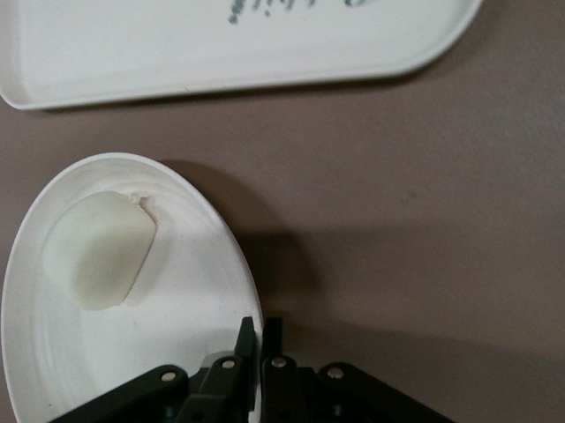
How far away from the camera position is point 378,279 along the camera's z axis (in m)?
0.152

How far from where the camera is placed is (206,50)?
6.90 inches

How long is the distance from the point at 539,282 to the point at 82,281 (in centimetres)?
19.7

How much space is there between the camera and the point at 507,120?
0.427ft

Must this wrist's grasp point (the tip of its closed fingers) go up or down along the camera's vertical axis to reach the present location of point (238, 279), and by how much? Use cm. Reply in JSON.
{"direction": "up", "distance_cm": 2.8}

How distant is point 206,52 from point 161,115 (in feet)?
0.144

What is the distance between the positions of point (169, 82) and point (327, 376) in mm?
164

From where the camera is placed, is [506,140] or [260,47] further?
[260,47]

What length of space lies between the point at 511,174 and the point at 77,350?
253 mm

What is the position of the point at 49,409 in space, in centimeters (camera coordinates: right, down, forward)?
(-14.0, 11.8, 20.2)

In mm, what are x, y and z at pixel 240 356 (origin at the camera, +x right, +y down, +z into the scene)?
(-16, 53, 125)

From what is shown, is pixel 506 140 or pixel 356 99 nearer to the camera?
pixel 506 140

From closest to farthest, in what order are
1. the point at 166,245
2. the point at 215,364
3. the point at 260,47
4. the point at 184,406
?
1. the point at 184,406
2. the point at 215,364
3. the point at 260,47
4. the point at 166,245

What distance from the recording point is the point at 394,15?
0.456 ft

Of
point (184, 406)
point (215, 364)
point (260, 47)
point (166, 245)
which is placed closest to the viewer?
point (184, 406)

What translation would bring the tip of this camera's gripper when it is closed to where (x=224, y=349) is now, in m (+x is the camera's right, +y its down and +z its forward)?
(-0.019, 0.008, 0.006)

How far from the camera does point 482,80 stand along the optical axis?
13.3 centimetres

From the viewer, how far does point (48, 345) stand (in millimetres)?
215

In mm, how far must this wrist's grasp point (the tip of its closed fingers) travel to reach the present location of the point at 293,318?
17

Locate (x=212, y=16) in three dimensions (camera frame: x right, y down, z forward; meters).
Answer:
(-0.037, -0.101, 0.173)

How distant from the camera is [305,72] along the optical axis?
0.155 m

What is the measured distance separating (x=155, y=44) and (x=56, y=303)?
17.0cm

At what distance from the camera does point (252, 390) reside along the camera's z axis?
12.7cm

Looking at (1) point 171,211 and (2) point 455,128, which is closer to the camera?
(2) point 455,128

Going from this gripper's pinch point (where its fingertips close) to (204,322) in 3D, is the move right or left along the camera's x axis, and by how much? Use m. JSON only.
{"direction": "left", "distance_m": 0.030}

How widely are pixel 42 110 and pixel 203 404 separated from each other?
0.770 ft

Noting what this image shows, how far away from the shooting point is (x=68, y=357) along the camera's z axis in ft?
0.696
